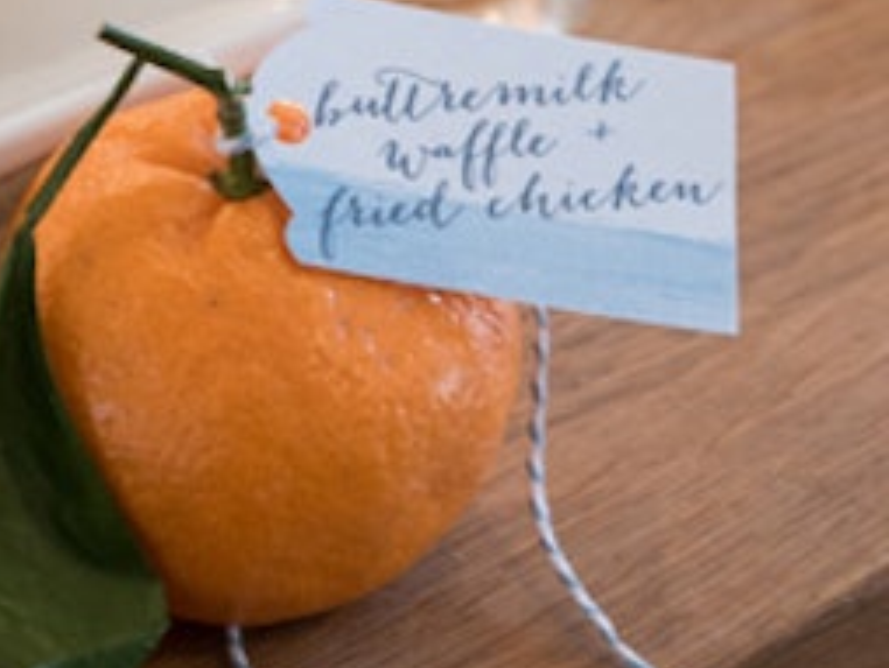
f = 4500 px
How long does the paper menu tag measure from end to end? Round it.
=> Approx. 6 centimetres.
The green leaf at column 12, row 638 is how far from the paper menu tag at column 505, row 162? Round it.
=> Approx. 8 centimetres.
